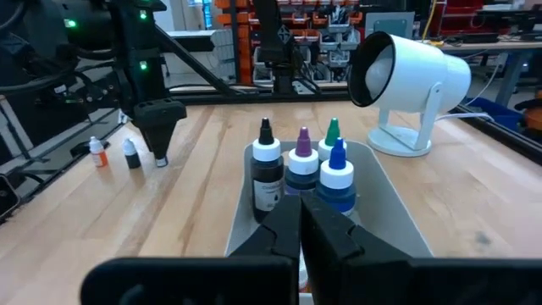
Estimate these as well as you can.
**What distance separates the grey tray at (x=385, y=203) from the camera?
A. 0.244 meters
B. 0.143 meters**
A. 0.244 meters

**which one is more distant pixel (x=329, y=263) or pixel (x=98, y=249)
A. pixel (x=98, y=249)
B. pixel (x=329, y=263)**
A. pixel (x=98, y=249)

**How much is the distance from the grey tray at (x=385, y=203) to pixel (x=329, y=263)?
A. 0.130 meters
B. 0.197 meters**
B. 0.197 meters

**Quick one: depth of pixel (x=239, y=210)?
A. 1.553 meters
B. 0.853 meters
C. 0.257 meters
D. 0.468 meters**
C. 0.257 meters

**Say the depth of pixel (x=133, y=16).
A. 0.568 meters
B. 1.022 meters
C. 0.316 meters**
C. 0.316 meters

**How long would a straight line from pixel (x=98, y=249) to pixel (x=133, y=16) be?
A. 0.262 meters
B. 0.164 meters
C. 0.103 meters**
A. 0.262 meters

